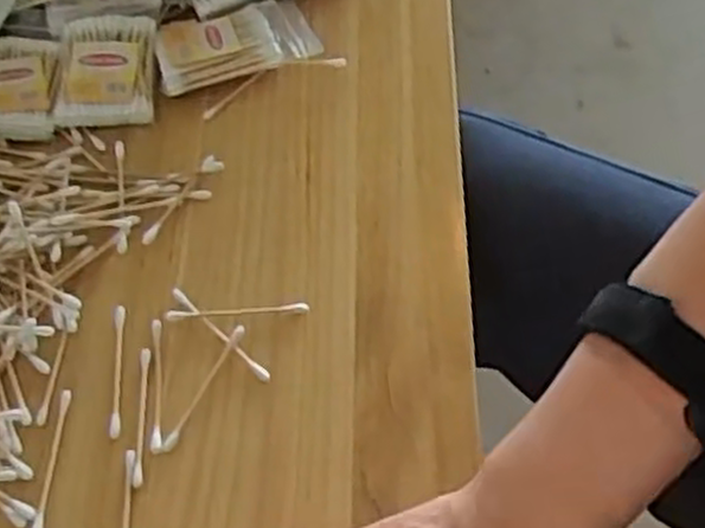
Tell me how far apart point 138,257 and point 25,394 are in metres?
0.093

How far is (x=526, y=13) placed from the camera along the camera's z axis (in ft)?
4.126

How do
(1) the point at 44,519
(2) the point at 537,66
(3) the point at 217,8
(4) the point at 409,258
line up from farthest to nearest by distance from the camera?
(2) the point at 537,66 > (3) the point at 217,8 > (4) the point at 409,258 > (1) the point at 44,519

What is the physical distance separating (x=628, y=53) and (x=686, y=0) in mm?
128

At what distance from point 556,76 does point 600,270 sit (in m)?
0.674

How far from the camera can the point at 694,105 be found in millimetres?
1196

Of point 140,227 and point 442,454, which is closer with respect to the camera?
point 442,454

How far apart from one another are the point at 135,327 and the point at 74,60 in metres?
0.179

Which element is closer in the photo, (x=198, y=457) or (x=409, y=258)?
(x=198, y=457)

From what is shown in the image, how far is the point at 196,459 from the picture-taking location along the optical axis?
0.421 metres

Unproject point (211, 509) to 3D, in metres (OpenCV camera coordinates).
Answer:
(-0.064, 0.112, 0.409)

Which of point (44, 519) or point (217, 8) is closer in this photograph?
point (44, 519)

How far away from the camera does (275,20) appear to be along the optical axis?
22.36 inches

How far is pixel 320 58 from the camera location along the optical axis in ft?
1.802

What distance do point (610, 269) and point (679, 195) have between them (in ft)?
0.341

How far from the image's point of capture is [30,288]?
1.506 feet

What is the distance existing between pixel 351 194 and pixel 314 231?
32 mm

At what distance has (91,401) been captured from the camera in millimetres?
436

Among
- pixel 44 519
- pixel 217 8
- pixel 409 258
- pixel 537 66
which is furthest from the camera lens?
pixel 537 66

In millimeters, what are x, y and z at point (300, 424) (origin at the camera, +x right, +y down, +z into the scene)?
(-25, 77, 434)

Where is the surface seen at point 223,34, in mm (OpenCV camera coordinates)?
(-79, -140, 551)

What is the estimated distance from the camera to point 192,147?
0.523 metres

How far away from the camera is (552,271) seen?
23.86 inches
